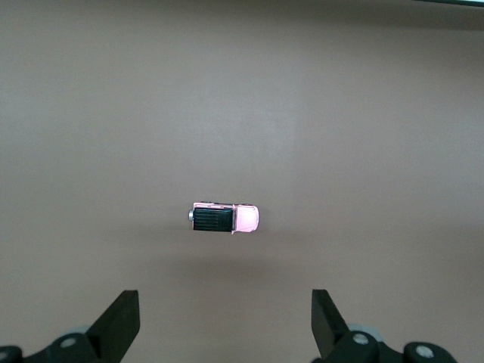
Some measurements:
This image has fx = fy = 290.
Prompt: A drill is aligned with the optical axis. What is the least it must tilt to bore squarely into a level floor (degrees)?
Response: about 3 degrees

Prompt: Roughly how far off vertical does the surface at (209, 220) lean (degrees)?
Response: about 88 degrees

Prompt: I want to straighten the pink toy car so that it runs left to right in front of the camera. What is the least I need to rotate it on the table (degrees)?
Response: about 4 degrees

